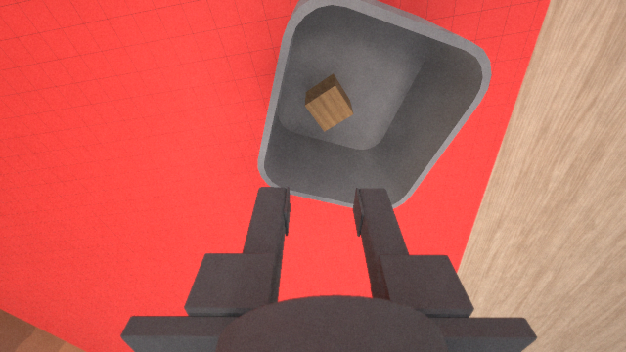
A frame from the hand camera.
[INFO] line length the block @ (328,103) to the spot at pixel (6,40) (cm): 26.7
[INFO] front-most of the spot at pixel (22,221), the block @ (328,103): block @ (328,103)
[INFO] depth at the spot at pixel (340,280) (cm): 44.1
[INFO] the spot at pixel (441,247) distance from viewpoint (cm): 38.2
